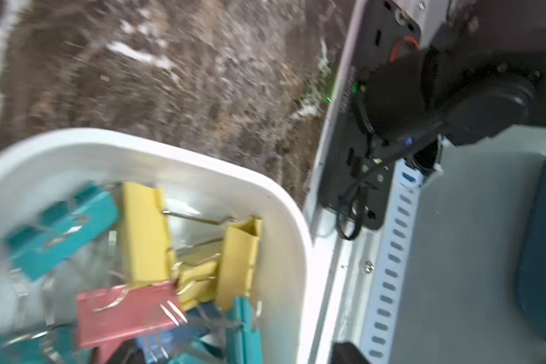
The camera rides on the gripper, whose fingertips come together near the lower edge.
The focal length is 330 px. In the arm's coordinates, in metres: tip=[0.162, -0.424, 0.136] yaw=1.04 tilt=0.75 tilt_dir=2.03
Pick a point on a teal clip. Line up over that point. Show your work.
Teal clip: at (75, 220)
Going straight down, the gripper lands at: (159, 296)
Error right in the picture ≈ -0.041 m
Error up in the picture ≈ 0.037 m
Picture right, in the arm's axes = (cos(yaw), sin(yaw)) = (cos(1.04), sin(1.04)) = (0.506, 0.862)
Picture up, in the arm's axes = (-sin(yaw), cos(yaw)) = (-0.862, 0.506)
Move = error right × picture right + error up × picture up = -0.041 × (0.506, 0.862) + 0.037 × (-0.862, 0.506) = (-0.053, -0.017) m
Goal = tip + move = (0.162, -0.424) + (-0.053, -0.017) = (0.109, -0.441) m
Distance to move = √((-0.053)² + (-0.017)²) = 0.056 m
Already lined up (within 0.02 m)? 0.056 ≥ 0.02, so no
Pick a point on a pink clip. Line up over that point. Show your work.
Pink clip: at (147, 311)
Going straight down, the gripper lands at: (159, 296)
Error right in the picture ≈ -0.007 m
Error up in the picture ≈ -0.006 m
Picture right, in the arm's axes = (cos(yaw), sin(yaw)) = (cos(1.04), sin(1.04)) = (0.506, 0.862)
Picture up, in the arm's axes = (-sin(yaw), cos(yaw)) = (-0.862, 0.506)
Move = error right × picture right + error up × picture up = -0.007 × (0.506, 0.862) + (-0.006) × (-0.862, 0.506) = (0.002, -0.009) m
Goal = tip + move = (0.162, -0.424) + (0.002, -0.009) = (0.164, -0.433) m
Distance to move = √(0.002² + (-0.009)²) = 0.009 m
Already lined up (within 0.02 m)? 0.009 < 0.02, so yes
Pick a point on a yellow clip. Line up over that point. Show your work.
Yellow clip: at (243, 235)
Going straight down, the gripper lands at: (159, 296)
Error right in the picture ≈ 0.047 m
Error up in the picture ≈ 0.029 m
Picture right, in the arm's axes = (cos(yaw), sin(yaw)) = (cos(1.04), sin(1.04)) = (0.506, 0.862)
Picture up, in the arm's axes = (-sin(yaw), cos(yaw)) = (-0.862, 0.506)
Move = error right × picture right + error up × picture up = 0.047 × (0.506, 0.862) + 0.029 × (-0.862, 0.506) = (-0.001, 0.055) m
Goal = tip + move = (0.162, -0.424) + (-0.001, 0.055) = (0.161, -0.369) m
Distance to move = √((-0.001)² + 0.055²) = 0.055 m
Already lined up (within 0.02 m)? 0.055 ≥ 0.02, so no
